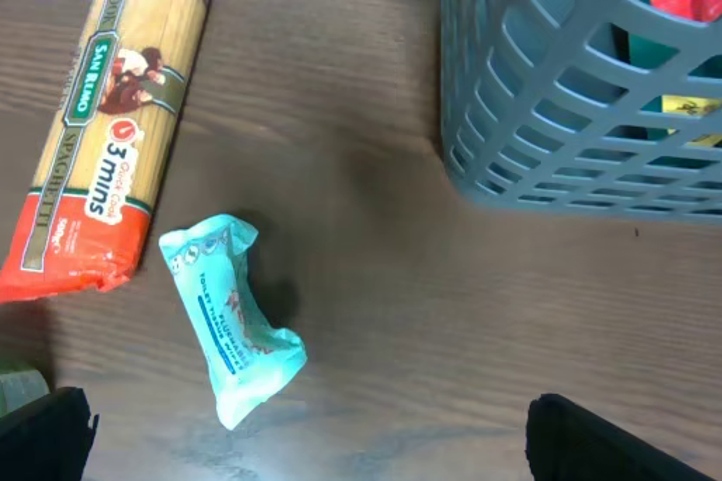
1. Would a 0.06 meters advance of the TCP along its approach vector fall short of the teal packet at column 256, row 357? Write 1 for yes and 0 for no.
1
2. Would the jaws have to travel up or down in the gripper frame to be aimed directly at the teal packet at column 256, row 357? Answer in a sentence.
For pointing at the teal packet at column 256, row 357, the required vertical shift in the end effector's frame is down.
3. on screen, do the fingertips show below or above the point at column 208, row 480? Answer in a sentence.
In the picture, the fingertips are above the point at column 208, row 480.
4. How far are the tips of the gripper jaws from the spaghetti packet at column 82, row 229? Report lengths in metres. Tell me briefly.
Approximately 0.249 meters.
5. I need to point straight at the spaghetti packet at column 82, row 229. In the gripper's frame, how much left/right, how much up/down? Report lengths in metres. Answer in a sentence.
Move the gripper 0.145 meters left and 0.042 meters down.
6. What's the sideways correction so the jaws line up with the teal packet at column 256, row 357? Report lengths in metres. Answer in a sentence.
It comes to 0.027 meters left.
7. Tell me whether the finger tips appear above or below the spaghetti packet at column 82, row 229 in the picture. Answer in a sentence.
The finger tips appear below the spaghetti packet at column 82, row 229 in the picture.
